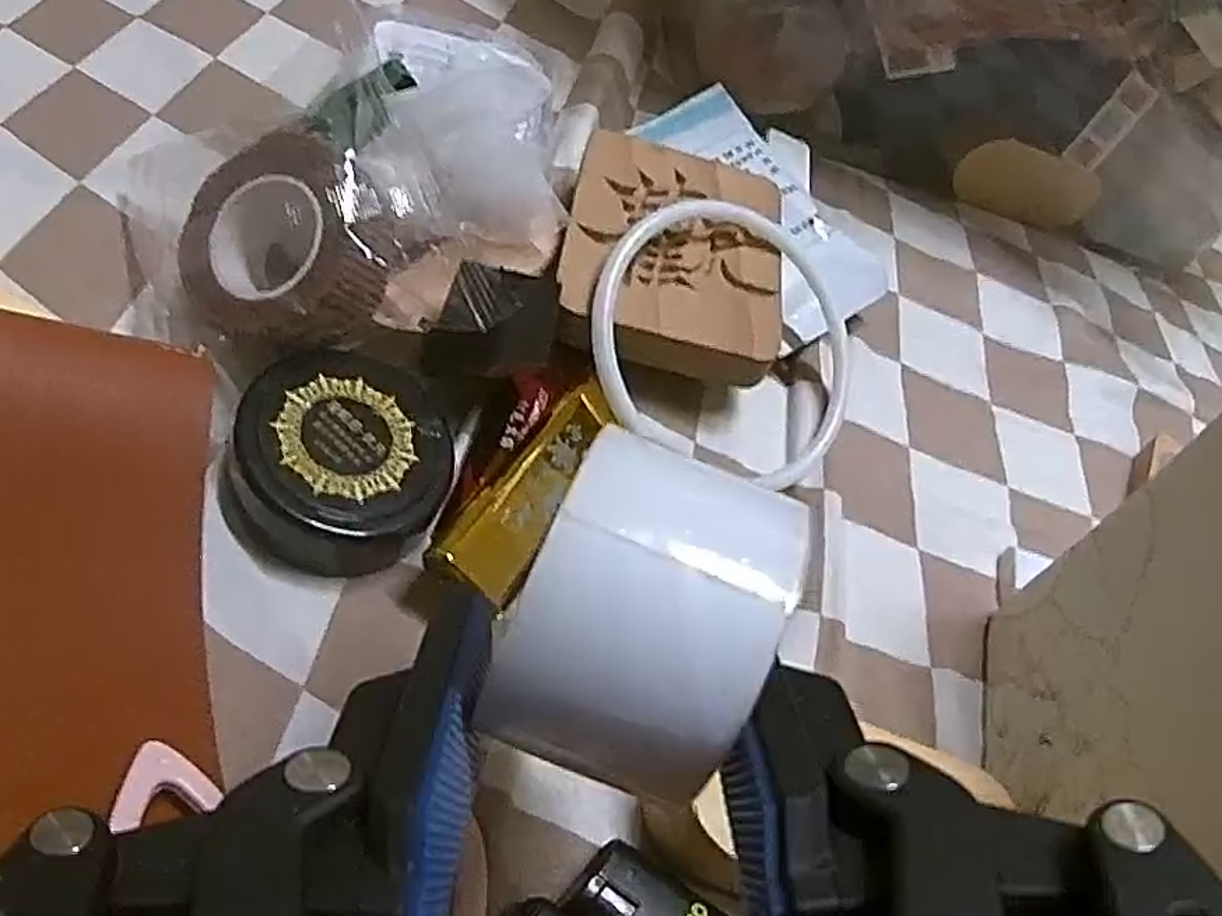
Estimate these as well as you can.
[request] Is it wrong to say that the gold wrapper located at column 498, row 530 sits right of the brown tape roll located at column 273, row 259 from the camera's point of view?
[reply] no
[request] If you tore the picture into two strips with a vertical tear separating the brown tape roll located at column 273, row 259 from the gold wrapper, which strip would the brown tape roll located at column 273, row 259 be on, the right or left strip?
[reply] left
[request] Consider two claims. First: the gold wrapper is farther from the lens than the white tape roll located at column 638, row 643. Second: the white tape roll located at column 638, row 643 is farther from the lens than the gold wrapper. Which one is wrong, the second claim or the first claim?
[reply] the second claim
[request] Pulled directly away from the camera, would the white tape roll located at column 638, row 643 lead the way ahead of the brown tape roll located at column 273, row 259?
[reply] no
